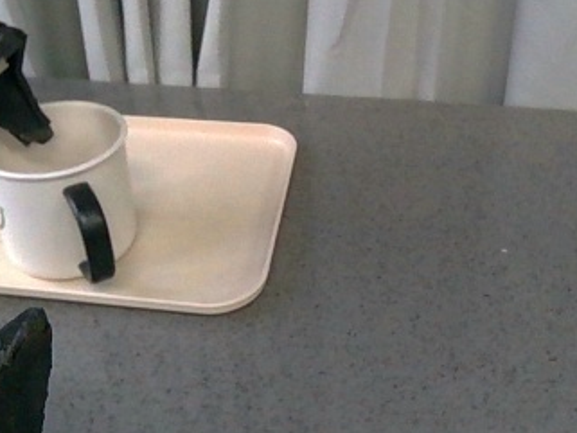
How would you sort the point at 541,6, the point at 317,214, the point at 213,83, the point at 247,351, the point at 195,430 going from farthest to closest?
the point at 213,83 → the point at 541,6 → the point at 317,214 → the point at 247,351 → the point at 195,430

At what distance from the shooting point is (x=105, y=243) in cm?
42.9

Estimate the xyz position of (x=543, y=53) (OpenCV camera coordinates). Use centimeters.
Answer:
(22.7, -14.6, 62.7)

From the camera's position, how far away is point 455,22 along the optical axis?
0.637 metres

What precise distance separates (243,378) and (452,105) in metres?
0.385

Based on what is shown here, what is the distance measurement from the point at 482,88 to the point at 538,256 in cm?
25.0

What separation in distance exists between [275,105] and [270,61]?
5.0cm

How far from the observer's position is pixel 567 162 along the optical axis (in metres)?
0.595

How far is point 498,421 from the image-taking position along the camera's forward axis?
0.383 meters

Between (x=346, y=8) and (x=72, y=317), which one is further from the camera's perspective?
(x=346, y=8)

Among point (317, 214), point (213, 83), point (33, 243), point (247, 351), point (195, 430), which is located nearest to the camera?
point (195, 430)

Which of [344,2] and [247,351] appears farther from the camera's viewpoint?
[344,2]

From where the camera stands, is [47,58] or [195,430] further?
[47,58]

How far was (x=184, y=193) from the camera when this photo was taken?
55.8 cm

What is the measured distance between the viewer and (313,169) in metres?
0.590

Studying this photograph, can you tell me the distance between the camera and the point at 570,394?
397 millimetres

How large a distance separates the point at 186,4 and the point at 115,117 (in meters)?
0.232

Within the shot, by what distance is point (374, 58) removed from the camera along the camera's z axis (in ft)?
2.157

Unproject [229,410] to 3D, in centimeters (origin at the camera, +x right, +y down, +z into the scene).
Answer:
(-3.2, 10.4, 39.1)

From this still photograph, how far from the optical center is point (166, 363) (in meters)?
0.419

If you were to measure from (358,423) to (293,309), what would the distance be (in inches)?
3.65

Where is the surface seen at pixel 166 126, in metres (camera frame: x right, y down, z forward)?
(-0.109, -0.081, 0.635)

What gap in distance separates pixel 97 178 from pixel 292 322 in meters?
0.148
